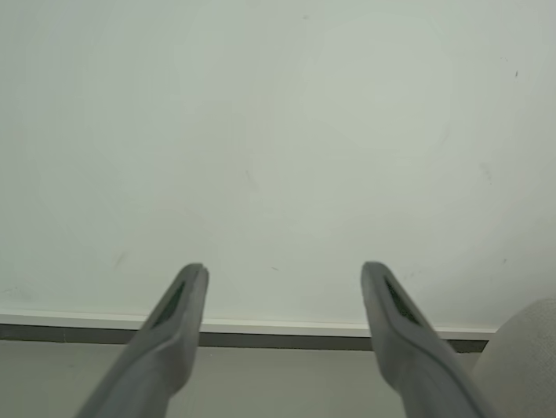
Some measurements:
Say whether point column 505, row 192 is located less than 70 inches from the camera that shot this. Yes
Which is more close to camera, point column 424, row 174 or point column 89, row 58? point column 89, row 58
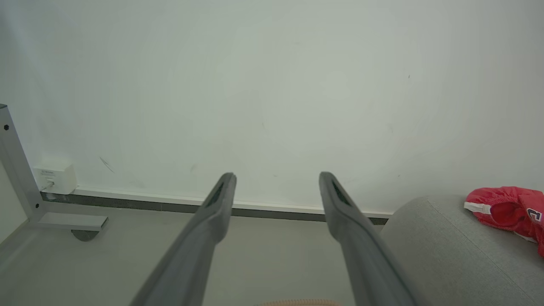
Say whether point column 267, row 180 is located less than 52 inches from the camera that shot this. Yes
Which is more close to camera, point column 287, row 191 or point column 242, row 86? point column 242, row 86
